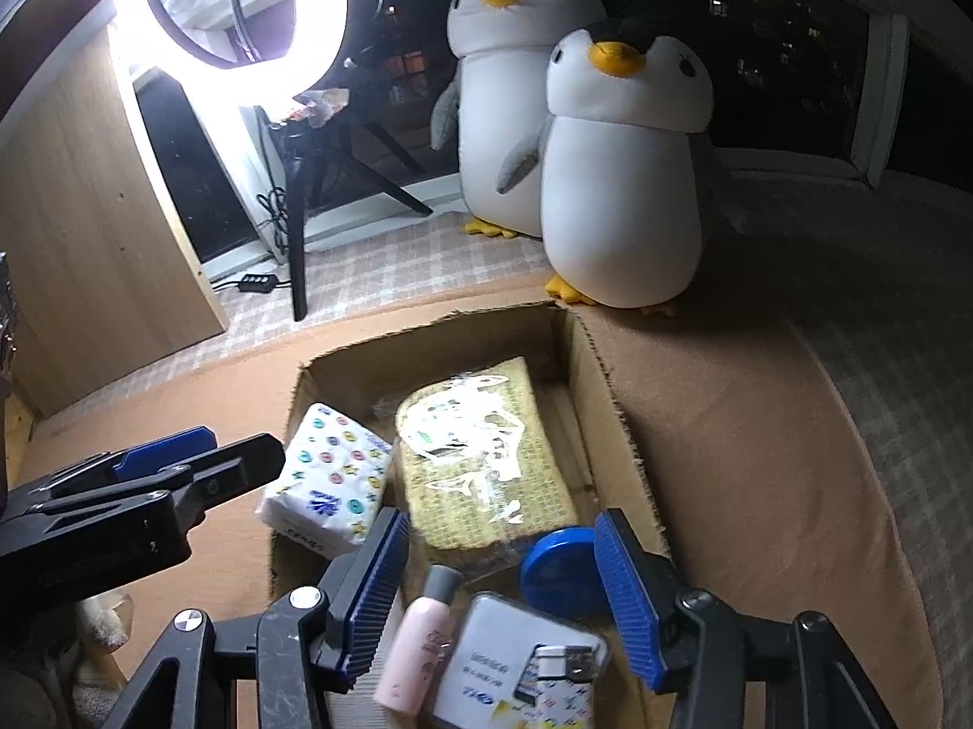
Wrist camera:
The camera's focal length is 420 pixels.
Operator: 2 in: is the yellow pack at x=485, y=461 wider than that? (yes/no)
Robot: yes
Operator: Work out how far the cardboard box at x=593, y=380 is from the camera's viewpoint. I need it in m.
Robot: 0.213 m
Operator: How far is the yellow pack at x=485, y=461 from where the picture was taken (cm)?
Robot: 21.1 cm
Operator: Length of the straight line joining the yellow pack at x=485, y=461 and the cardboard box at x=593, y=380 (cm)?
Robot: 7.0 cm
